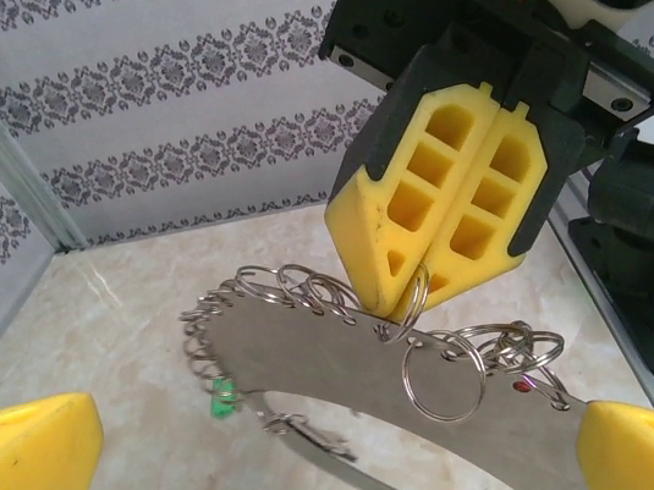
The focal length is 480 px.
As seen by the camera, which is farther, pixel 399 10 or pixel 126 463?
pixel 126 463

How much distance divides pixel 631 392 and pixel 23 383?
24.41 inches

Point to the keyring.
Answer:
[408,376]

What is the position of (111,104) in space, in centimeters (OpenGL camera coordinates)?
(-30.5, 20.0, -68.5)

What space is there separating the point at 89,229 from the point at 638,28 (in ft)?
2.854

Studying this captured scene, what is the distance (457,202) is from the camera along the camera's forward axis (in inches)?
4.89

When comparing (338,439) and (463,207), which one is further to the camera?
(338,439)

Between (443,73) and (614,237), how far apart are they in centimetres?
37.5

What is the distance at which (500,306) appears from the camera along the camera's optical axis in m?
0.471

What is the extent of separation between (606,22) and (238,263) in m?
0.538

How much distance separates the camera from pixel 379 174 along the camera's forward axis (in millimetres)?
121

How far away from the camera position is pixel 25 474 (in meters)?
0.074

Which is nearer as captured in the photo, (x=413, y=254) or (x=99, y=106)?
(x=413, y=254)

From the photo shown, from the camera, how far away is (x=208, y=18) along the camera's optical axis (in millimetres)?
609

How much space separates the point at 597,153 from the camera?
0.159 metres

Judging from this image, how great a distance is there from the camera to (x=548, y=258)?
50.3 centimetres

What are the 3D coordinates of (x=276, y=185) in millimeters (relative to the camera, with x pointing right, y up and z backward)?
(-78, 94, -760)

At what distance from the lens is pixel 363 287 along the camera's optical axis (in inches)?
5.20
